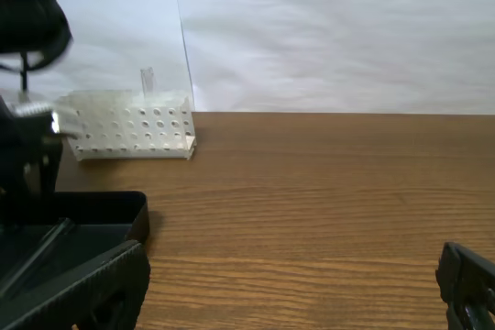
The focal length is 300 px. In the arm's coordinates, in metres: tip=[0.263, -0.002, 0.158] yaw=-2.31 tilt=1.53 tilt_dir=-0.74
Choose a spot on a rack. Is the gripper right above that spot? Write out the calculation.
Rack: at (133, 136)
Spot straight below the gripper: below the image
Offset right in the image ≈ -0.245 m
Offset up in the image ≈ 0.342 m
Image right, in the arm's axes = (cos(yaw), sin(yaw)) = (cos(-2.31), sin(-2.31)) = (-0.674, -0.739)
Image up, in the arm's axes = (-sin(yaw), cos(yaw)) = (0.739, -0.674)
Move = offset right * image right + offset up * image up = -0.245 * (-0.674, -0.739) + 0.342 * (0.739, -0.674) = (0.418, -0.049) m
Target = tip + move = (0.263, -0.002) + (0.418, -0.049) = (0.681, -0.051) m
Distance to move = sqrt(0.418^2 + (-0.049)^2) = 0.421 m
Lined up (within 0.02 m)? 0.421 >= 0.02, so no
